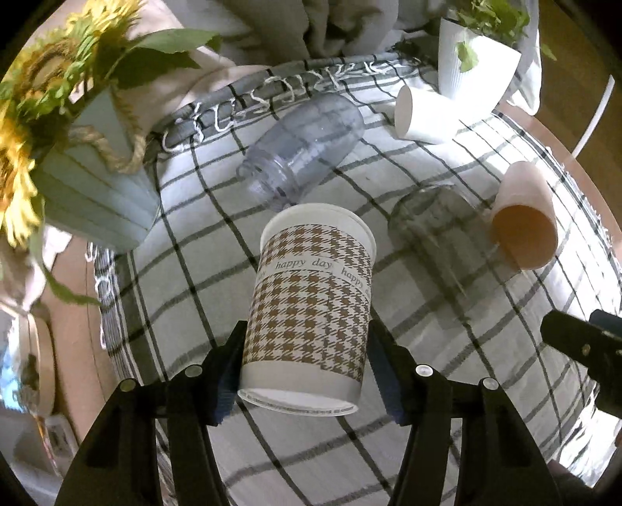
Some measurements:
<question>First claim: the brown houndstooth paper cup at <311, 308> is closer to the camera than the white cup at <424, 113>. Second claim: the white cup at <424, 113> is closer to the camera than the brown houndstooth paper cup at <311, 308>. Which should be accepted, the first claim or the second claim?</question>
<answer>The first claim.</answer>
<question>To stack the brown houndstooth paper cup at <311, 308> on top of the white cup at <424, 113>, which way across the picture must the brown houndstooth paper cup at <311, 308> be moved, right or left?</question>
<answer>Right.</answer>
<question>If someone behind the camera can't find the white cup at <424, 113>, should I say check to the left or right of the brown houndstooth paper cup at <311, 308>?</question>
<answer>Right.</answer>
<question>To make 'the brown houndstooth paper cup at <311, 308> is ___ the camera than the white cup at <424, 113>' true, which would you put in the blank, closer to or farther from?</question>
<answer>Closer to.</answer>
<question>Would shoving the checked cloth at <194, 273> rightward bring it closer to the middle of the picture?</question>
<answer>Yes.</answer>
